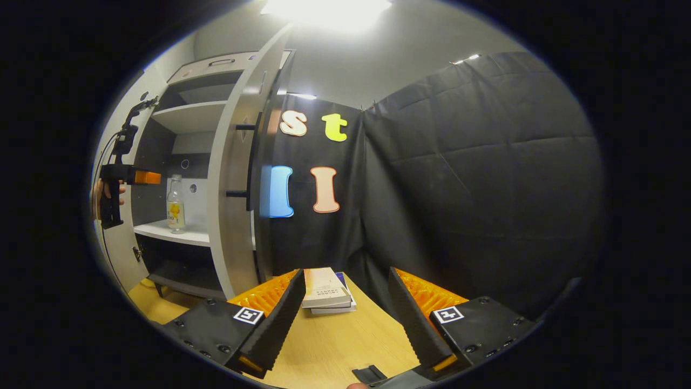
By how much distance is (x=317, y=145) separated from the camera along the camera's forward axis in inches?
39.30

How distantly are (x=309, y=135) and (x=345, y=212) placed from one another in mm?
593

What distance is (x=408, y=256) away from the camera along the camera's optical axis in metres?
0.780

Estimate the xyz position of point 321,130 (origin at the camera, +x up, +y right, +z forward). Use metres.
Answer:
(0.502, -0.157, 1.030)

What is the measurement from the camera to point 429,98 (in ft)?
2.216

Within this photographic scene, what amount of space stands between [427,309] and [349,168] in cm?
109.2

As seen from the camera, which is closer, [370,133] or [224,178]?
[224,178]

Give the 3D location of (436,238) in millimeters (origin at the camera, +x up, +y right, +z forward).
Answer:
(-202, 404, 669)

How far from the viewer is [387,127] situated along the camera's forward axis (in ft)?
3.148

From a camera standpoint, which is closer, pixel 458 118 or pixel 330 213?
pixel 458 118

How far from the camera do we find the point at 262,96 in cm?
28.1

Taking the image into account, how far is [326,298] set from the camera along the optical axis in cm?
47.8

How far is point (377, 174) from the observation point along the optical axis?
101.9cm

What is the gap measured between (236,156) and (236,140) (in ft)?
0.093

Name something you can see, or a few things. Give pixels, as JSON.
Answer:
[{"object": "wooden table", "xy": [335, 346]}]

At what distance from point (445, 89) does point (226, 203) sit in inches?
38.64

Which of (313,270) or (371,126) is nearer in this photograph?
(313,270)

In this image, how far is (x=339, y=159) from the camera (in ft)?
3.553
